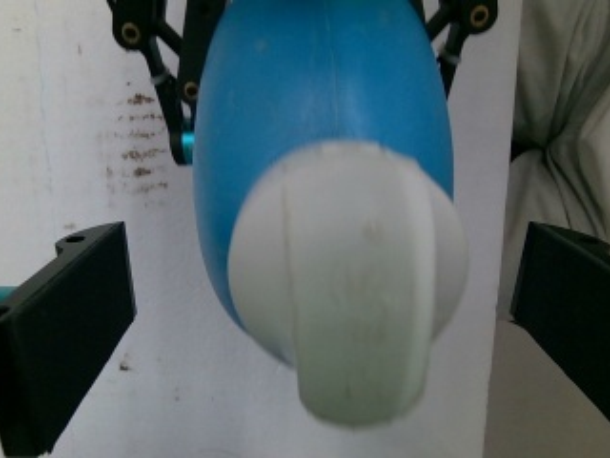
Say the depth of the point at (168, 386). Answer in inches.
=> 11.2 in
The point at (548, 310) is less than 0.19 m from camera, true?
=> Yep
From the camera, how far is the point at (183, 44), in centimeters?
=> 11.8 cm
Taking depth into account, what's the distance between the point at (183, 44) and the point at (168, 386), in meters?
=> 0.241 m
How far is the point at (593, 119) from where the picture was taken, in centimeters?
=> 37.2 cm
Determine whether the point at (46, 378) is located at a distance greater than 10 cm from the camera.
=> Nope
